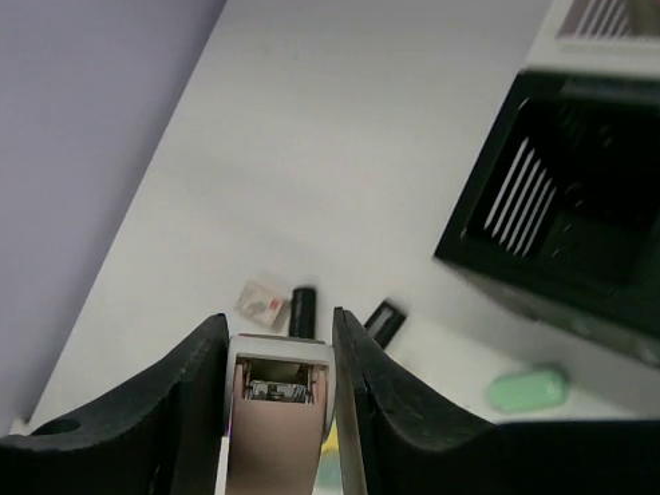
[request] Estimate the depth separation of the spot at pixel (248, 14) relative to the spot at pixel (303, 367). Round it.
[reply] Approx. 54 centimeters
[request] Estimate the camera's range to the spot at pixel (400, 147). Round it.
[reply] Approx. 47 centimeters
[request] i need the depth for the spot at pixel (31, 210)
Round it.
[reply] Approx. 62 centimeters
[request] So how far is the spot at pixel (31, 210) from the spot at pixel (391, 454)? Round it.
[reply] Approx. 68 centimeters
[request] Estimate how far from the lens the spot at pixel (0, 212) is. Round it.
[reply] Approx. 60 centimeters
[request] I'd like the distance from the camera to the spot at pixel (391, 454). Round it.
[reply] Approx. 6 centimeters
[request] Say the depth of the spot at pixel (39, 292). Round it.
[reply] Approx. 66 centimeters
